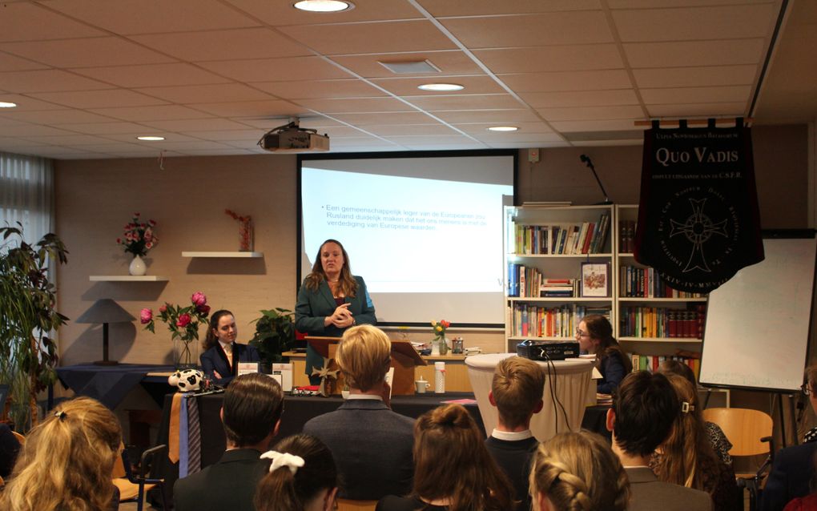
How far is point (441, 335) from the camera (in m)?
7.922
